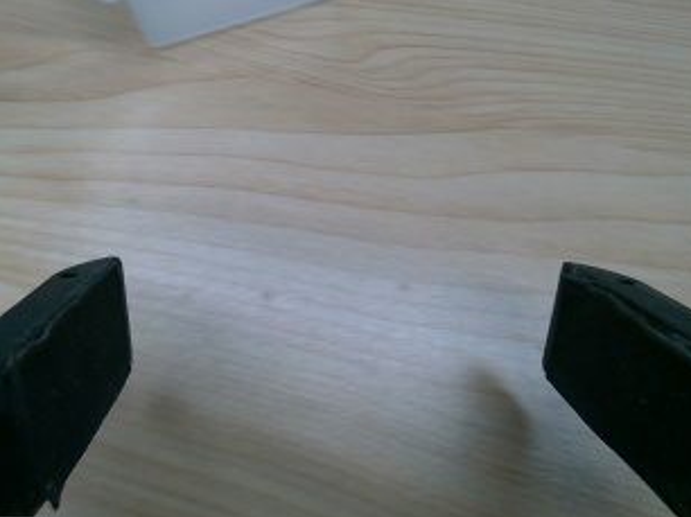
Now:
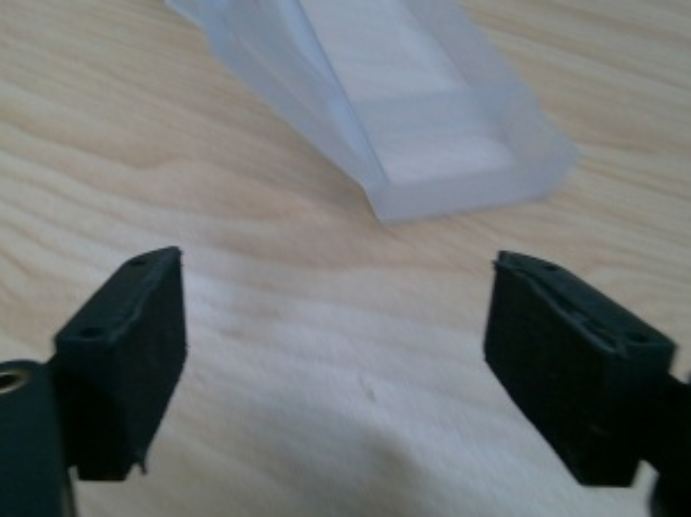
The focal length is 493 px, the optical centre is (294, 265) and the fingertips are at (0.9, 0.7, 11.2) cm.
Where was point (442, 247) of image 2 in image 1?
[219, 61]
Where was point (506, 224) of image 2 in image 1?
[286, 29]
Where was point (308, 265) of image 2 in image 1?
[74, 100]
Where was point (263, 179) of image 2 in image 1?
[30, 31]
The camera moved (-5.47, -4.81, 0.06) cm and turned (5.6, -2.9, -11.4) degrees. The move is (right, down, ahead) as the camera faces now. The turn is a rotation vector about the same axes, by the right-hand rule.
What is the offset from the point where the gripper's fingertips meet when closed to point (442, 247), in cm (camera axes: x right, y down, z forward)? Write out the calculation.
Same point in image 1: (219, 61)
Lens distortion: small
With the camera's turn undone = (219, 61) rotated by (-5.6, 2.9, 11.4) degrees = (282, 108)
Disparity in x = 282 - 442 = -160 px
Pixels from centre = 282 - 294 = -12 px
Depth = (focal length * move right - pixels from centre * move ahead) / disparity = (493 * (-5.47) - (-12) * 0.06) / (-160) = (-2696.71 - (-0.72)) / (-160) = -2695.99 / (-160) = 16.8 cm
Right of the camera = (x - centre x) * depth / focal length = (442 - 294) * 16.8 / 493 = 5.0 cm
Down from the camera = (y - centre y) * depth / focal length = (247 - 265) * 16.8 / 493 = -0.6 cm
Offset = (right, down, depth) - fingertips = (5.0, -0.6, 16.8) - (0.9, 0.7, 11.2) = (4.1, -1.3, 5.6) cm
If I closed now, would that point be between the fingertips? no
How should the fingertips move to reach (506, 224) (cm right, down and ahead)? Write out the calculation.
Same point in image 1: (286, 29)
Lens distortion: small
With the camera's turn undone = (286, 29) rotated by (-5.6, 2.9, 11.4) degrees = (351, 90)
Disparity in x = 351 - 506 = -155 px
Pixels from centre = 351 - 294 = 57 px
Depth = (focal length * move right - pixels from centre * move ahead) / disparity = (493 * (-5.47) - 57 * 0.06) / (-155) = (-2696.71 - 3.42) / (-155) = -2700.13 / (-155) = 17.4 cm
Right of the camera = (x - centre x) * depth / focal length = (506 - 294) * 17.4 / 493 = 7.5 cm
Down from the camera = (y - centre y) * depth / focal length = (224 - 265) * 17.4 / 493 = -1.4 cm
Offset = (right, down, depth) - fingertips = (7.5, -1.4, 17.4) - (0.9, 0.7, 11.2) = (6.6, -2.1, 6.2) cm
If I closed now, would that point be between the fingertips? no
